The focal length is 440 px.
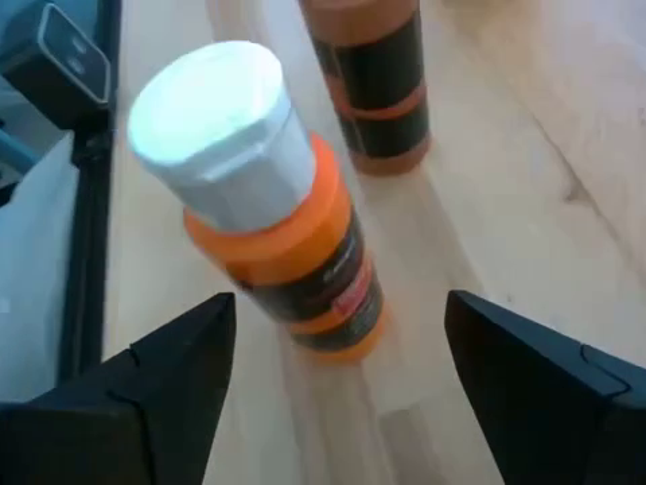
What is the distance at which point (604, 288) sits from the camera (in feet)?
0.435

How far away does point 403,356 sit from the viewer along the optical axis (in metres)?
0.139

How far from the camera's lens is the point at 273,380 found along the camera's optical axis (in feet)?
0.480

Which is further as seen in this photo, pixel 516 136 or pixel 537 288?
pixel 516 136

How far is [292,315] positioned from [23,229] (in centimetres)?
29.0

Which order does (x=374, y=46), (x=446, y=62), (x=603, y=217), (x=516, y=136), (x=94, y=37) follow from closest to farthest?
(x=374, y=46) → (x=603, y=217) → (x=516, y=136) → (x=446, y=62) → (x=94, y=37)

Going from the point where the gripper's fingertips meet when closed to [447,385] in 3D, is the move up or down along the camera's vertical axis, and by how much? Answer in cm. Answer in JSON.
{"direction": "down", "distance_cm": 2.5}

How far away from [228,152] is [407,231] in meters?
0.107

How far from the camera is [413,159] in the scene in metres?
0.169

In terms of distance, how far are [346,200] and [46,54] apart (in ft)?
0.617

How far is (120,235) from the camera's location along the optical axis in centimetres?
19.8

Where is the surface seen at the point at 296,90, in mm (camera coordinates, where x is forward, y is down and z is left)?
(213, -74, 13)

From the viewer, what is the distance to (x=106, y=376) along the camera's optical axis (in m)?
0.063

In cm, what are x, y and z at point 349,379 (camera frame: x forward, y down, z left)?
(14.0, 4.4, -0.8)

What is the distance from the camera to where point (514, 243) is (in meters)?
0.147

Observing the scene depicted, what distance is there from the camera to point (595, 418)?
0.206 ft

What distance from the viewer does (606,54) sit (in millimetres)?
174

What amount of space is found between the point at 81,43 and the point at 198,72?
0.207 m

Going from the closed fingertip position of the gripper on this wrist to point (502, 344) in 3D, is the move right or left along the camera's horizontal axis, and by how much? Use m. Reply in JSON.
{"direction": "right", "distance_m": 0.027}

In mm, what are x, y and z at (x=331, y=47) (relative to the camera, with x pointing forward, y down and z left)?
(125, -56, -2)

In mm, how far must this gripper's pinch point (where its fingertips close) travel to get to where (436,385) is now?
43

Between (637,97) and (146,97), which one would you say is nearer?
(146,97)

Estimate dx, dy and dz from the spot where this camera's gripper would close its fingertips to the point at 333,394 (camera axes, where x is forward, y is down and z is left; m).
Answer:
(0.030, 0.030, 0.004)

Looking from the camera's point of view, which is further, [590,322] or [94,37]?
[94,37]

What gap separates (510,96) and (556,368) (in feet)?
0.452

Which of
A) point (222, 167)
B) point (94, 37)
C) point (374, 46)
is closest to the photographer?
point (222, 167)

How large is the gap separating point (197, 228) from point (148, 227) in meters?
0.127
